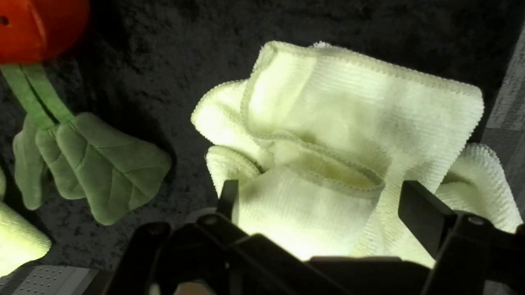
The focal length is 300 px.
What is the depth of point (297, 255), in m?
0.165
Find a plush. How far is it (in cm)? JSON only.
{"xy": [110, 162], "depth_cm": 19.5}
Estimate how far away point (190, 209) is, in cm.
26.7
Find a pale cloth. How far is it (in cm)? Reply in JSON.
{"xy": [352, 94], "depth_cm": 16.0}
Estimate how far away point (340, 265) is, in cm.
9.3
